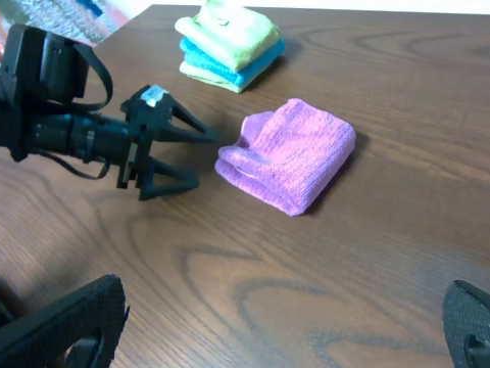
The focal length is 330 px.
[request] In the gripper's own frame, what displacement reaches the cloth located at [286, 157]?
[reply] 0.003 meters right, 0.070 meters down, 0.310 meters forward.
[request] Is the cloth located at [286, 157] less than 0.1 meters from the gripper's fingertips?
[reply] No.
